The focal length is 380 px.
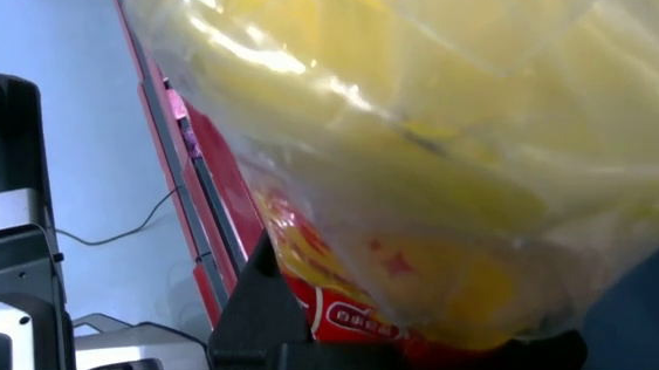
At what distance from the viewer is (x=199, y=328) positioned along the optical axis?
3.379 feet

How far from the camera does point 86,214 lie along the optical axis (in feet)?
3.920

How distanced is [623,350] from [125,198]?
1.286 metres

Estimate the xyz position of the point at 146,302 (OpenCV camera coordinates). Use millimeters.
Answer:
(-498, 321, 1065)

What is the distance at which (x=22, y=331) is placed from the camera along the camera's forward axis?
1.217 ft

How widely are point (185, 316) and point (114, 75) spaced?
100.2 cm

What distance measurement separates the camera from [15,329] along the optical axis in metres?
0.370

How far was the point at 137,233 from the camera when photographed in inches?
46.13

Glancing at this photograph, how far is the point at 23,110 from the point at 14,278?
0.208 meters

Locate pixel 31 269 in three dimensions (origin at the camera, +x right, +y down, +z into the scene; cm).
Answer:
(-31.3, 8.9, 41.1)

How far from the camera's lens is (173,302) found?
1065 mm

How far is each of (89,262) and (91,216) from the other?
0.496 ft

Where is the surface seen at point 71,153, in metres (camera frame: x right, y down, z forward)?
(-0.864, -0.105, 1.303)

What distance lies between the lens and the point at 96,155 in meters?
1.304

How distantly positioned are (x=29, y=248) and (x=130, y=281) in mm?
758

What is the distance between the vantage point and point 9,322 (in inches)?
14.63

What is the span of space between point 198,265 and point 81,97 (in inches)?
33.33

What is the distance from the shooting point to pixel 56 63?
1.492 metres
